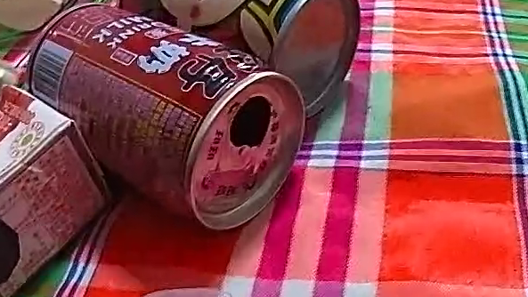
The red drink can near x=185, y=117 — how wide is it in reality?
4.7cm
Depth to the red drink can near x=185, y=117, please.
13.7cm
Can you measure the plaid sheet near x=502, y=186 to the red drink can near x=185, y=117?
9.8cm
